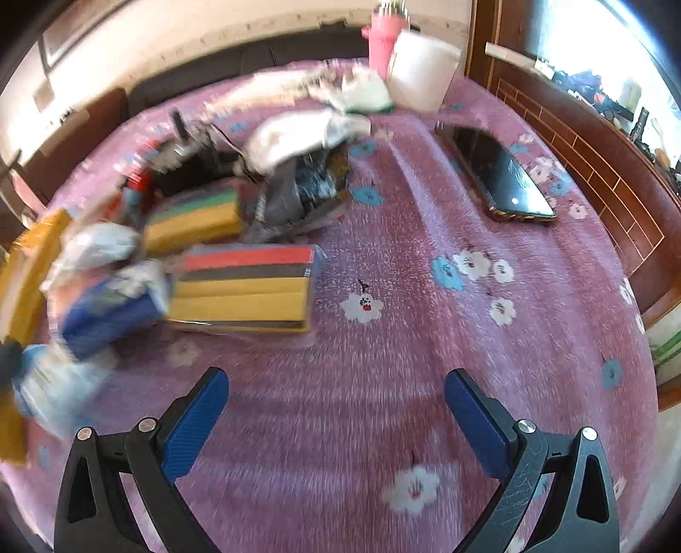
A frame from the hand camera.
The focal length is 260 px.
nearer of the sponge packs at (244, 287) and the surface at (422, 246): the sponge packs at (244, 287)
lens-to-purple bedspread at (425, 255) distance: 15.4 cm
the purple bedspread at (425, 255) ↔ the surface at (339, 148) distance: 10.2 cm
